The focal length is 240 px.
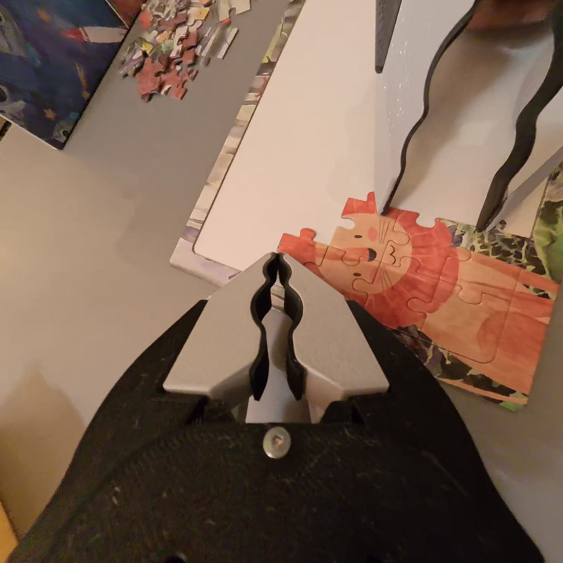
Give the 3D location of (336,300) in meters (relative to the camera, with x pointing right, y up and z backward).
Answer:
(0.022, -0.008, -0.096)

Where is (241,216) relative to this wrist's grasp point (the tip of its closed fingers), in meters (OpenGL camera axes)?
(-0.028, 0.032, -0.016)

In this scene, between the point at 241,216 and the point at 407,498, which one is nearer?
the point at 407,498

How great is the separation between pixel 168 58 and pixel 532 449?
14.35 inches

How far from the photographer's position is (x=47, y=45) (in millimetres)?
209

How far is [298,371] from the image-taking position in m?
0.072

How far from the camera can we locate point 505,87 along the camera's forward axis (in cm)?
13.8

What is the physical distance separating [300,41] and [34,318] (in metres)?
0.316

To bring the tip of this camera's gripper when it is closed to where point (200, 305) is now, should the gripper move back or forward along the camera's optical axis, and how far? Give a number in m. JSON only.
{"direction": "back", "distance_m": 0.060}

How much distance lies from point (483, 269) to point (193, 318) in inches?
5.64

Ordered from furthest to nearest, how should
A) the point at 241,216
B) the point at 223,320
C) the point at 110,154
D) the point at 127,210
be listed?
the point at 110,154
the point at 127,210
the point at 241,216
the point at 223,320

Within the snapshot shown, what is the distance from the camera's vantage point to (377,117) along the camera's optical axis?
11.0 cm

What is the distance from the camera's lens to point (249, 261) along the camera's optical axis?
6.28 inches

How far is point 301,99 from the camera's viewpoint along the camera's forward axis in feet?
0.575

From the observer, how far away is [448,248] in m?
0.129

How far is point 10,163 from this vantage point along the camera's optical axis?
25.9cm

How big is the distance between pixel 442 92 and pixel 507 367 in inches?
6.41

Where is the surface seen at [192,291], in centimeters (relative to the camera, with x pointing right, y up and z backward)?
(-6.2, -0.7, -16.6)

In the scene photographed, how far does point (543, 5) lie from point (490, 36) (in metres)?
0.042

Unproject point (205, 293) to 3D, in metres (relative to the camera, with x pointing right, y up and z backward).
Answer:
(-0.052, -0.009, -0.163)

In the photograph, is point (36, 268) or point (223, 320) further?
point (36, 268)

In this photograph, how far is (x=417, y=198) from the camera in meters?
0.139

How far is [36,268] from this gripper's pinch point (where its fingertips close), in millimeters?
229

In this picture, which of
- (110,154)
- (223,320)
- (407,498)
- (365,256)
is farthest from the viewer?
(110,154)

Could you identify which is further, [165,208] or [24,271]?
[24,271]

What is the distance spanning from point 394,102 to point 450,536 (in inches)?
5.38

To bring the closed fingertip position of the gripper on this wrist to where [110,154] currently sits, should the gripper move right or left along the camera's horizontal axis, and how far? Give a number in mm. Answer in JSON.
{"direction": "left", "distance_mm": 158}
